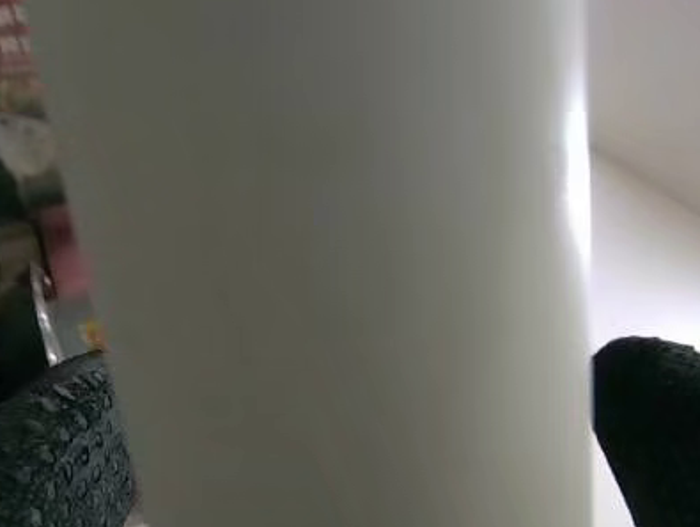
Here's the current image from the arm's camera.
**Has the spot at 463,478 got more than 0.11 m of space between it and the camera? (yes/no)**
No

**Tell me the distance between the camera and the spot at 36,385. Tell me briefly.**
It's about 0.079 m away.

**Give me the depth of the spot at 248,353. Tell me briefly.**
Looks like 0.060 m.

**I'd like the distance from the camera to the spot at 264,380. Tell me briefly.**
Roughly 0.060 m.

**Where along the depth axis is the spot at 45,428, counting from the camera? Tell me briefly.**
0.070 m from the camera.

**Measure how far the spot at 210,293 and the spot at 555,235 are from each other. Tell me briefly.**
Roughly 0.031 m.

**Depth estimate for the spot at 555,235, please. Tell me briefly.**
Estimated at 0.065 m.

**Distance from the spot at 36,385 to the spot at 248,353? Tell me briefly.**
Roughly 0.034 m in a straight line.

